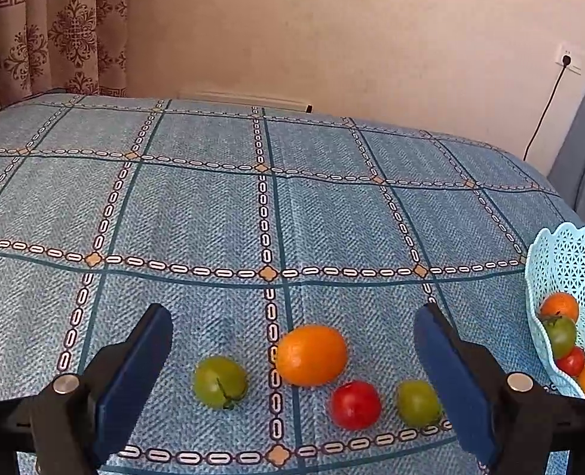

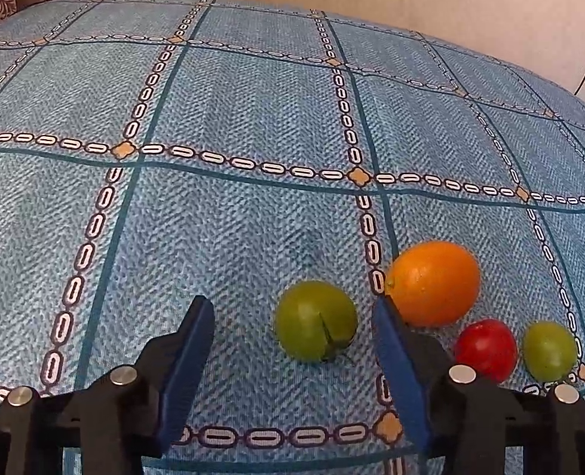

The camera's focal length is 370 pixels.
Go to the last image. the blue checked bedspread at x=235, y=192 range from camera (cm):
18
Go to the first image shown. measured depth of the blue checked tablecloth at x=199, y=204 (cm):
31
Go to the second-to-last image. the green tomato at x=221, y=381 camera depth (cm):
18
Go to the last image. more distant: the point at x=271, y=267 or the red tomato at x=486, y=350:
point at x=271, y=267
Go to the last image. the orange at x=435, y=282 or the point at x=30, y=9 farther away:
point at x=30, y=9
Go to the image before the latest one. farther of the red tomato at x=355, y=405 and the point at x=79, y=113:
point at x=79, y=113
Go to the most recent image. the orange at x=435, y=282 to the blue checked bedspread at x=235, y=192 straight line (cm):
10
